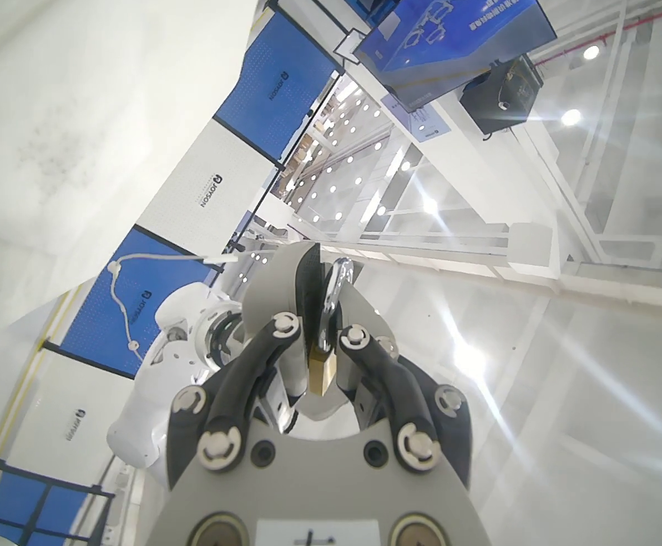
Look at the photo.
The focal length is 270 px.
> Guess how far the surface at (102, 322) is from the lens. Use cm. Tell me briefly.
The camera is 275 cm from the surface at (102, 322).
> What's the camera's distance to the surface at (589, 386)? Use cm. Tell me briefly.
About 322 cm from the camera.
> Which is at a greater distance from the camera, the surface at (201, 248) or the surface at (347, 357)? Tell me briefly.
The surface at (201, 248) lies farther out.
> When you look at this photo, can you tell me which of the two, the surface at (495, 176) or the surface at (447, 258), is positioned farther away from the camera that took it? Tell me briefly.
The surface at (447, 258) is the more distant one.
> Depth estimate for the surface at (574, 234), please. Use cm. Tell me briefly.
Roughly 361 cm from the viewpoint.
